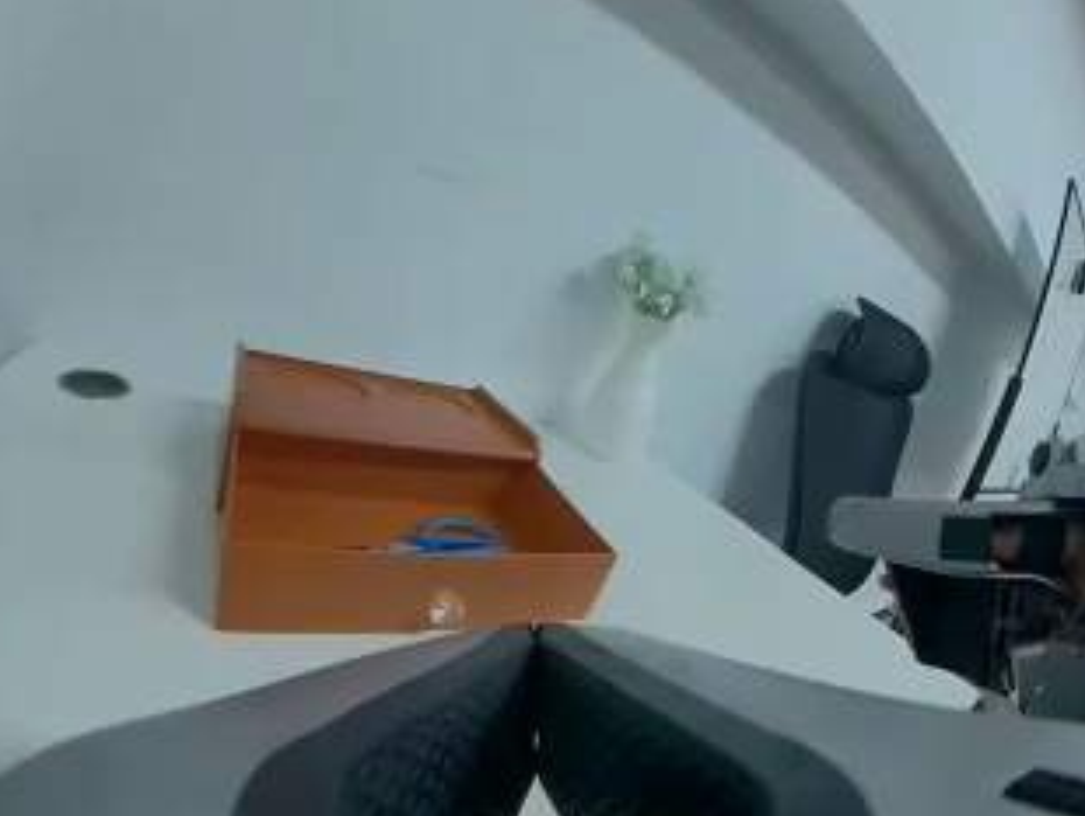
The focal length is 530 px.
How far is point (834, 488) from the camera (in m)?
1.119
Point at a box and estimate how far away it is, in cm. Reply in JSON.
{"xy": [344, 464], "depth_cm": 41.5}
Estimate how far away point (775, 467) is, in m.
1.252
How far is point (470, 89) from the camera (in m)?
0.635
